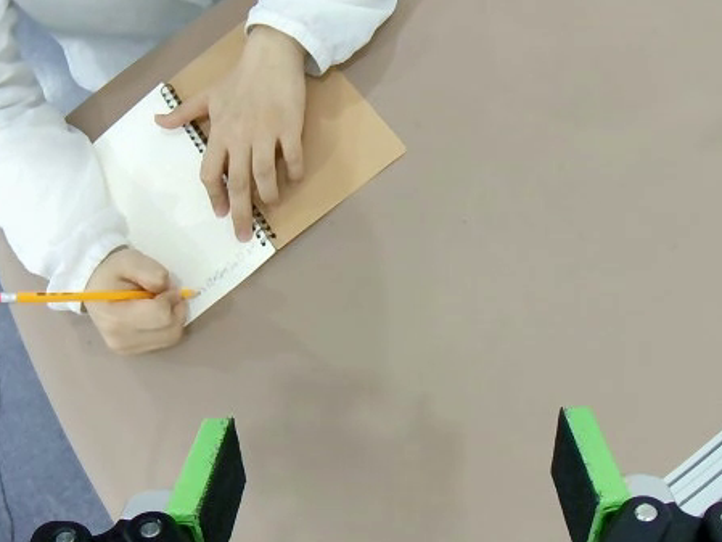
For the log: distance between the orange pencil near column 81, row 295 and the point at column 541, row 171? [millimeters] Answer in JSON. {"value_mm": 395}
nearer the camera? the orange pencil near column 81, row 295 or the point at column 713, row 465
Answer in JSON. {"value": "orange pencil near column 81, row 295"}
Can you tell me which is farther away, the point at column 287, row 5 or the point at column 8, row 324? Answer in JSON. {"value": "point at column 8, row 324"}
Work out how far the spiral notebook near column 354, row 148 is from the camera's viewpoint. [millimeters] Answer in JSON. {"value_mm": 492}
Estimate the distance between the camera and the point at column 254, row 10. [millimeters] Answer in JSON. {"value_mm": 459}
depth of the point at column 541, row 171
[millimeters] Answer in JSON. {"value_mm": 465}
